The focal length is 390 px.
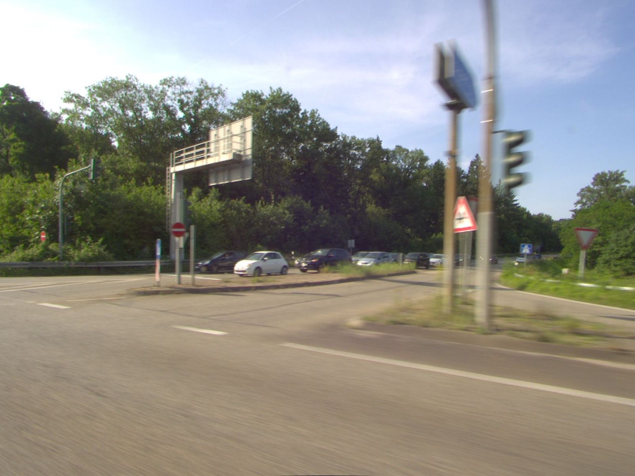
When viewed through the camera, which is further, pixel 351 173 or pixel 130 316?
pixel 351 173

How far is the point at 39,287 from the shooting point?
15.3 meters

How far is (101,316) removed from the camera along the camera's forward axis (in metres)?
9.03

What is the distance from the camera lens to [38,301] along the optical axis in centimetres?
1128

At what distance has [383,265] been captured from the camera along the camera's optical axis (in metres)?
29.1

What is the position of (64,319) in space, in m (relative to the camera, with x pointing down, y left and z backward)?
(1.71, 5.51, -8.55)

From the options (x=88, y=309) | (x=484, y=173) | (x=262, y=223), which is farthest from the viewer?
(x=262, y=223)

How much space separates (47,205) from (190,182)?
1054 inches

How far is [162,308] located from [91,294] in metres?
4.54

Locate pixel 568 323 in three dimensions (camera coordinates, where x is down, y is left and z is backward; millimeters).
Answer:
(1532, -4671, -7147)

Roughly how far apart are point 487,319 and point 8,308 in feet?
37.4

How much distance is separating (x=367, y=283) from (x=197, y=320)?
44.9 ft

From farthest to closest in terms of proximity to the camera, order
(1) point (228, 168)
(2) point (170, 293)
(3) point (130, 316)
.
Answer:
1. (1) point (228, 168)
2. (2) point (170, 293)
3. (3) point (130, 316)

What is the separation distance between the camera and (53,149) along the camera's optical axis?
4529 cm

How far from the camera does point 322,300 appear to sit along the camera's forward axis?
43.4ft

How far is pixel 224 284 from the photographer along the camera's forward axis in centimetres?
1584

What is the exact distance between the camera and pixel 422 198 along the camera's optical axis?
66.9m

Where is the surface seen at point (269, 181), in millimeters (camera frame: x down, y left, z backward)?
(-7826, 6874, -56647)

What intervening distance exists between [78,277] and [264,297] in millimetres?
13412

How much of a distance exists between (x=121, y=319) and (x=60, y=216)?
24.3 metres

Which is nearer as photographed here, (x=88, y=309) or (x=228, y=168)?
(x=88, y=309)

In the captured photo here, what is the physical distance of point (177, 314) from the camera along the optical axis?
9.44 metres

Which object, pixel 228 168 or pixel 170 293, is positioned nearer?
pixel 170 293
